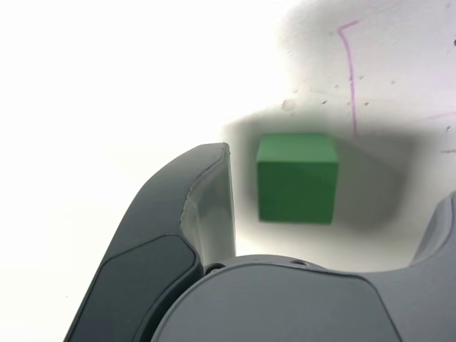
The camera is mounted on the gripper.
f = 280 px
In the real world, how wide is the green cube at (296, 178)?
A) 0.013 metres
B) 0.022 metres
C) 0.040 metres
D) 0.007 metres
Answer:
C
depth of the green cube at (296, 178)
A) 0.080 metres
B) 0.143 metres
Answer:
B
